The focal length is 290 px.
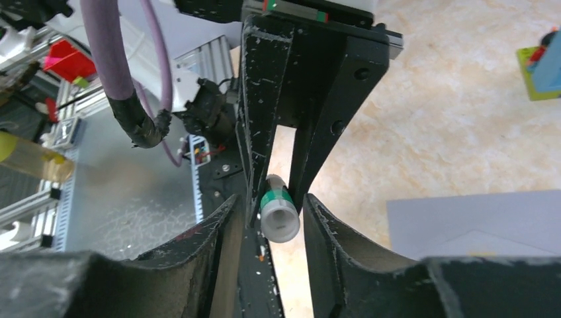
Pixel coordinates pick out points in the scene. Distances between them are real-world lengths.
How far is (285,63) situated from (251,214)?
90 mm

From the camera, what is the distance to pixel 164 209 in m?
0.58

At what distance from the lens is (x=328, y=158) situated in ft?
1.67

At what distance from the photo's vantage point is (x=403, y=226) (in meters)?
0.42

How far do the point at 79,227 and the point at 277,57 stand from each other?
714mm

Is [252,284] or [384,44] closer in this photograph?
[384,44]

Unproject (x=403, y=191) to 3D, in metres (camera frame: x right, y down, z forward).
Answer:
(0.191, 0.047, 0.445)

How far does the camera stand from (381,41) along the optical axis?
131mm

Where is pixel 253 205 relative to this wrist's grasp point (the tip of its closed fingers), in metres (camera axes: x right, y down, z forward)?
(-0.012, 0.006, 0.023)

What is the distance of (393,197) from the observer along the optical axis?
44.6 centimetres

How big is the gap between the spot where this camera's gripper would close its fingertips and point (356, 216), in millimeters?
336

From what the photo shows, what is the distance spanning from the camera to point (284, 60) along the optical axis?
0.13 m

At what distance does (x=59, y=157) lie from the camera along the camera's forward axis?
2.336ft

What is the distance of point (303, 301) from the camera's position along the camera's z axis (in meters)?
0.43

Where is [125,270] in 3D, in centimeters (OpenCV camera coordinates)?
(-2.2, 1.5, 3.9)

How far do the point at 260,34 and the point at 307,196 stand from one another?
0.257ft

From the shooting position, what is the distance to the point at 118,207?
628mm

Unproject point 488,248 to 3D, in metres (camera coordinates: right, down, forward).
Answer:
(0.278, 0.116, 0.378)

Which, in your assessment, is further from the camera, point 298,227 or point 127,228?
point 127,228

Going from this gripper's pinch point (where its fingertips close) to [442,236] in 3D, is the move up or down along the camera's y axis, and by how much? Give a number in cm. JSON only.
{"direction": "down", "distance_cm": 8.6}

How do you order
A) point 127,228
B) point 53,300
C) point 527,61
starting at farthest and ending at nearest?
point 127,228 > point 527,61 > point 53,300

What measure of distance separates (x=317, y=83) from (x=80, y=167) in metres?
0.78

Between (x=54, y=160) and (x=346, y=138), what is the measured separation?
2.315 feet

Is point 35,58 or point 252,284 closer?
point 252,284

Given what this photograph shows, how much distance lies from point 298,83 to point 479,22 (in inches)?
21.28

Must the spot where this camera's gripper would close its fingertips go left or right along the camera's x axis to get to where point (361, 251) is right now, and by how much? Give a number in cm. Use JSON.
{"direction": "right", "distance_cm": 2.6}

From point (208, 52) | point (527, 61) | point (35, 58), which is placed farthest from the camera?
point (35, 58)
